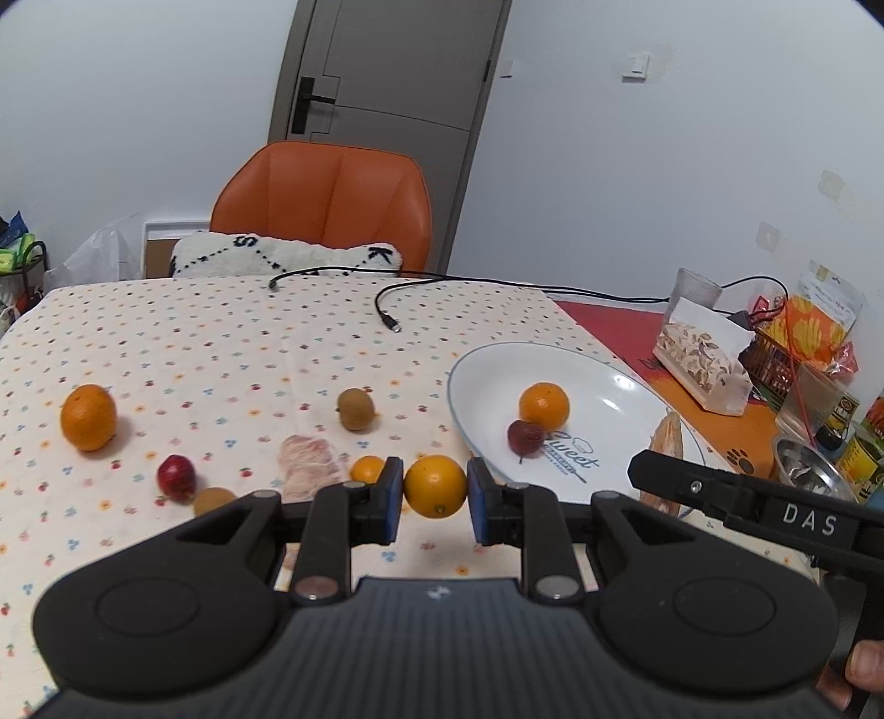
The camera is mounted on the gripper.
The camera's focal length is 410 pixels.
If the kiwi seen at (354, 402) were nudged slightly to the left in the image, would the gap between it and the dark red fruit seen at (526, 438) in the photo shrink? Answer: no
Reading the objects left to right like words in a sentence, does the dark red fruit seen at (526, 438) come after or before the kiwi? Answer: after
